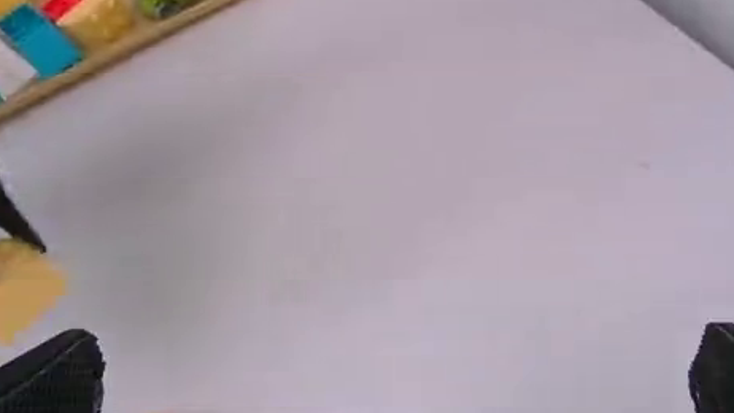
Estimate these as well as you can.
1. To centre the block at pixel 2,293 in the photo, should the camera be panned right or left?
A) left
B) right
A
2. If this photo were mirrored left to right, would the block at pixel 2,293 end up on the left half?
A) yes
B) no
B
